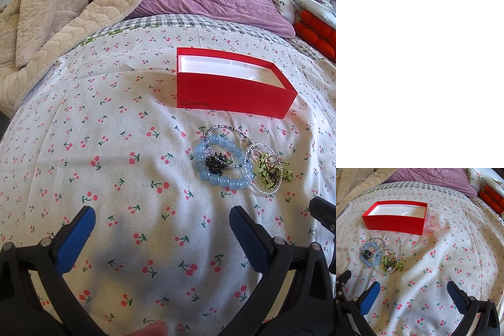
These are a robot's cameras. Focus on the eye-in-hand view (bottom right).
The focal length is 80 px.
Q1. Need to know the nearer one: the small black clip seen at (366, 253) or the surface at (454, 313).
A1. The surface at (454, 313)

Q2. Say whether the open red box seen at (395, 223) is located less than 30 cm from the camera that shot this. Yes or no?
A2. Yes

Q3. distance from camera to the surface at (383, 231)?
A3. 21.1 cm

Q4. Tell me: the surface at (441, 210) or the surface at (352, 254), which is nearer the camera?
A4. The surface at (352, 254)

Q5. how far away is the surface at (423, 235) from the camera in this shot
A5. 21.3 cm

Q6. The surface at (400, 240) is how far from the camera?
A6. 19.6 cm

